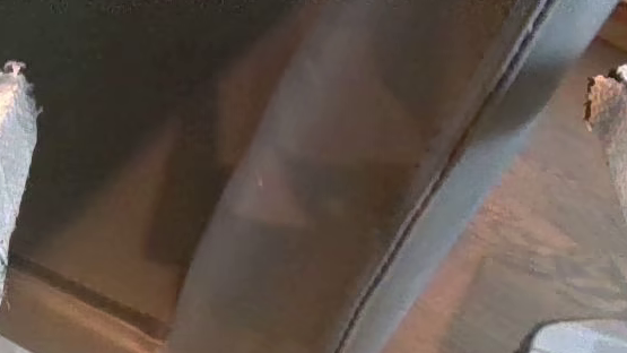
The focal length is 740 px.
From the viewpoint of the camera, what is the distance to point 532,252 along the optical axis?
3.617 ft

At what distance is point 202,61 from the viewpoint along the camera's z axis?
0.335 metres

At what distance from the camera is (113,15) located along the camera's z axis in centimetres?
34.1

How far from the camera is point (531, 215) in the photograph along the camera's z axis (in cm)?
115.4

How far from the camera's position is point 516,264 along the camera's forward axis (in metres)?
1.077

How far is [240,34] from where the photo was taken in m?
0.354

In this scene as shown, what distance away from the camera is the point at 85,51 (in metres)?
0.321

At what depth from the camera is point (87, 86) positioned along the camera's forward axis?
12.09 inches

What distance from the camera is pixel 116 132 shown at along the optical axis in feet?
0.967
